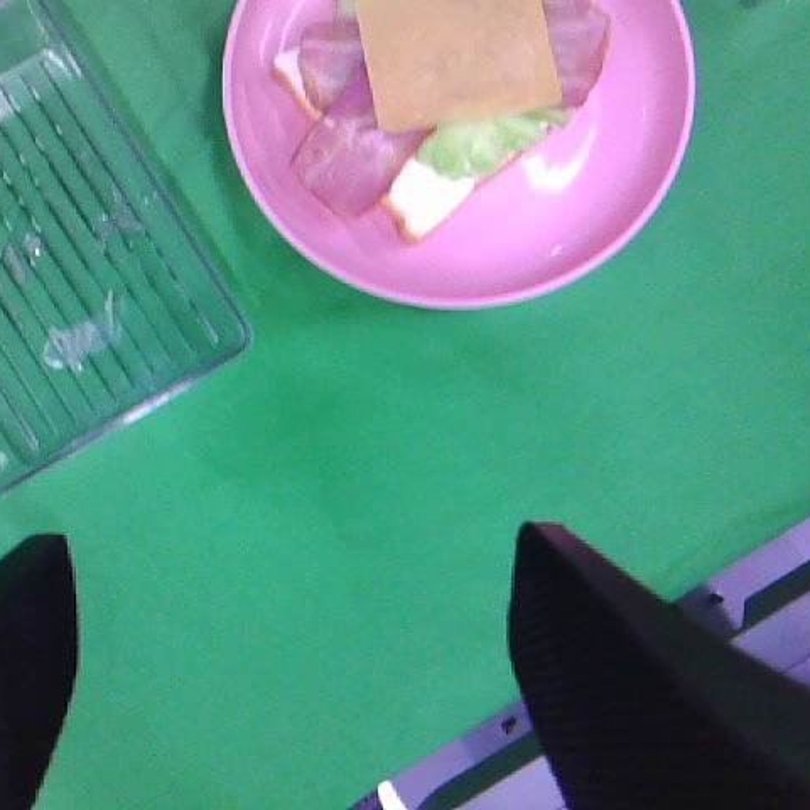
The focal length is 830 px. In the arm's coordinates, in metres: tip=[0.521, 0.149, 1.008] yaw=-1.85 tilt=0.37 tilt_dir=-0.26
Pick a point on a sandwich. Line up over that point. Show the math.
Sandwich: pixel (429, 93)
Going straight down, the gripper lands at: (278, 436)
Error right in the picture ≈ 0.064 m
Error up in the picture ≈ 0.156 m
Picture right, in the arm's axes = (cos(yaw), sin(yaw)) = (cos(-1.85), sin(-1.85)) = (-0.276, -0.961)
Picture up, in the arm's axes = (-sin(yaw), cos(yaw)) = (0.961, -0.276)
Move = error right × picture right + error up × picture up = 0.064 × (-0.276, -0.961) + 0.156 × (0.961, -0.276) = (0.132, -0.105) m
New position = tip + move = (0.521, 0.149) + (0.132, -0.105) = (0.653, 0.044) m
Length of the move = √(0.132² + (-0.105)²) = 0.169 m
Lined up to begin with (within 0.02 m)? 0.169 ≥ 0.02, so no
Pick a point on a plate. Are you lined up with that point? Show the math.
Plate: pixel (579, 194)
Going straight down, the gripper lands at: (278, 436)
Error right in the picture ≈ 0.140 m
Error up in the picture ≈ 0.117 m
Picture right, in the arm's axes = (cos(yaw), sin(yaw)) = (cos(-1.85), sin(-1.85)) = (-0.276, -0.961)
Picture up, in the arm's axes = (-sin(yaw), cos(yaw)) = (0.961, -0.276)
Move = error right × picture right + error up × picture up = 0.140 × (-0.276, -0.961) + 0.117 × (0.961, -0.276) = (0.074, -0.167) m
New position = tip + move = (0.521, 0.149) + (0.074, -0.167) = (0.595, -0.018) m
Length of the move = √(0.074² + (-0.167)²) = 0.183 m
Lined up (within 0.02 m)? 0.183 ≥ 0.02, so no
